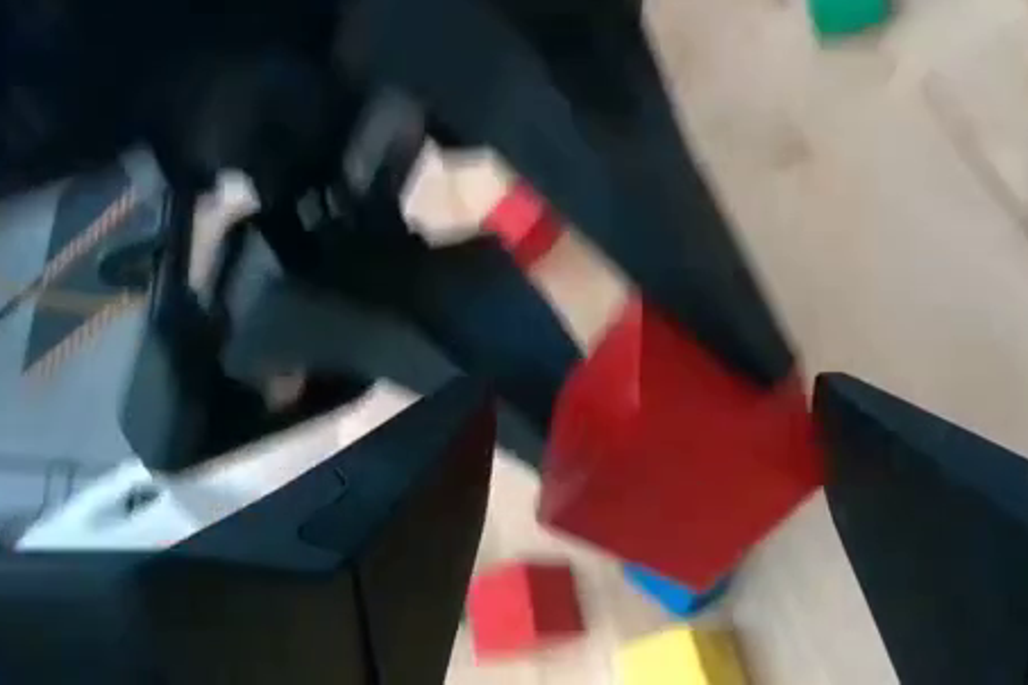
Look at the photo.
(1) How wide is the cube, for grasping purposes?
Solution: 39 millimeters.
